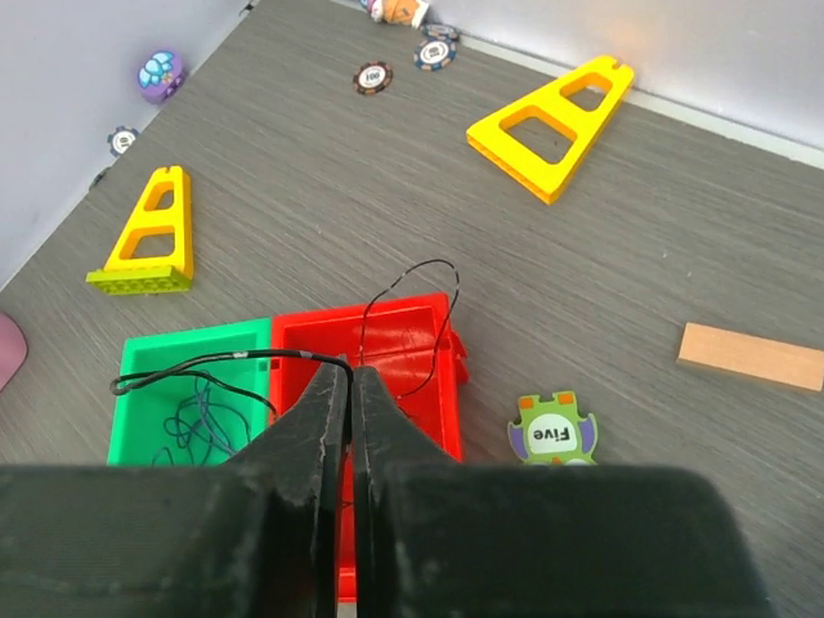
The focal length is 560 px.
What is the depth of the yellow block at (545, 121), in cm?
47.4
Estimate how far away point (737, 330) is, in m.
0.359
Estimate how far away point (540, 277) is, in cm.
41.5
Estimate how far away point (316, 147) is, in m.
0.534
